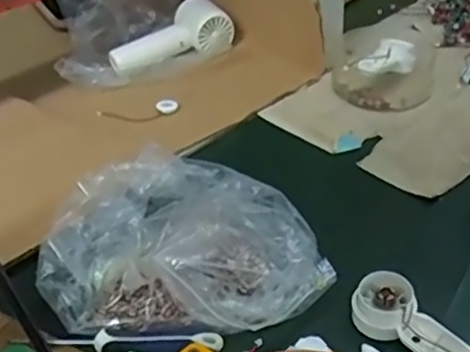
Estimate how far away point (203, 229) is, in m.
0.495
